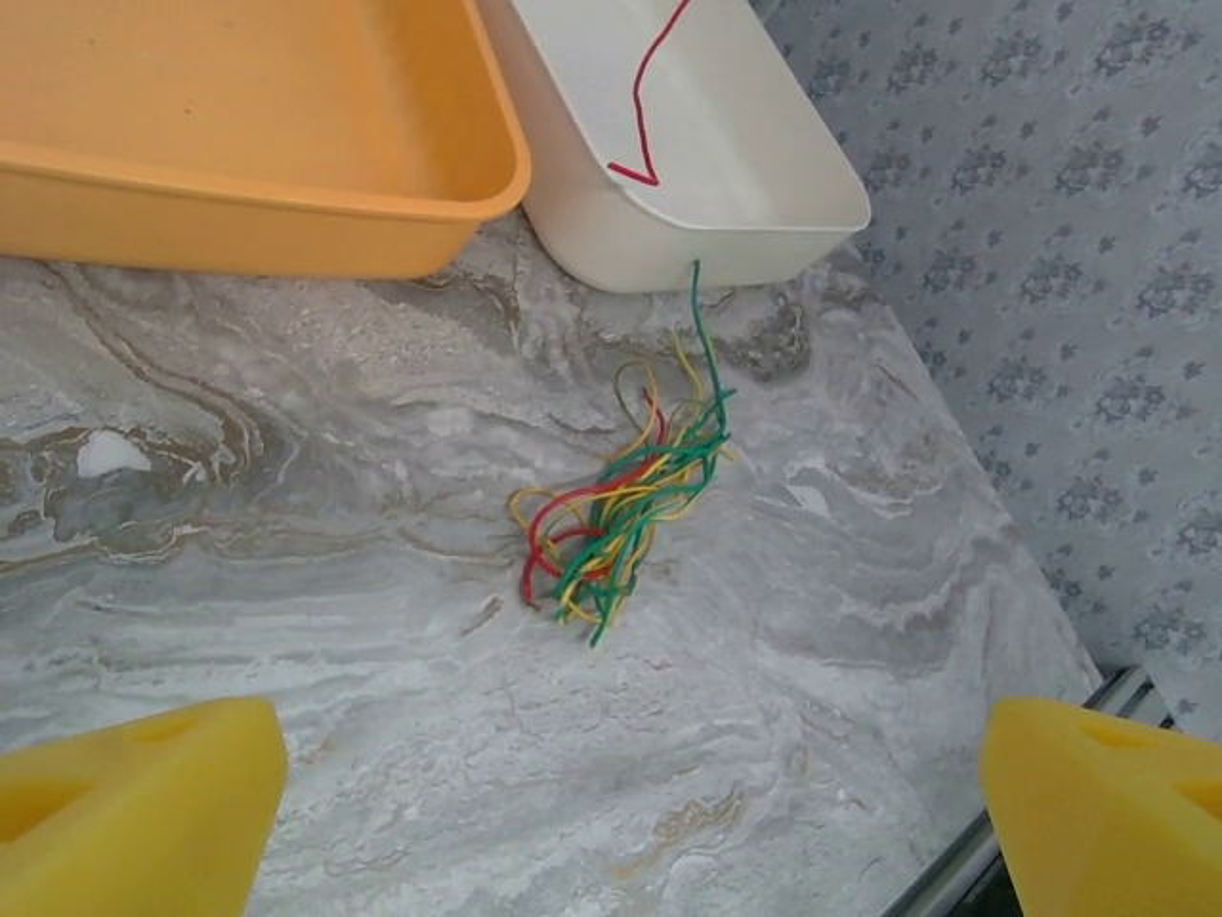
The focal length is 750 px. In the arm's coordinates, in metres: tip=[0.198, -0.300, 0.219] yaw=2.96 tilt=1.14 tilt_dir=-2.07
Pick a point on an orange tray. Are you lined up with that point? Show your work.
Orange tray: pixel (333, 138)
Going straight down, the gripper lands at: (275, 872)
Error right in the picture ≈ -0.056 m (as if seen from straight overhead; perspective puts the point's pixel right of the landing spot)
Error up in the picture ≈ 0.322 m
Picture right, in the arm's axes = (cos(yaw), sin(yaw)) = (cos(2.96), sin(2.96)) = (-0.984, 0.181)
Picture up, in the arm's axes = (-sin(yaw), cos(yaw)) = (-0.181, -0.984)
Move = error right × picture right + error up × picture up = -0.056 × (-0.984, 0.181) + 0.322 × (-0.181, -0.984) = (-0.003, -0.327) m
Target = tip + move = (0.198, -0.300) + (-0.003, -0.327) = (0.195, -0.627) m
Distance to move = √((-0.003)² + (-0.327)²) = 0.327 m
Lined up (within 0.02 m)? 0.327 ≥ 0.02, so no
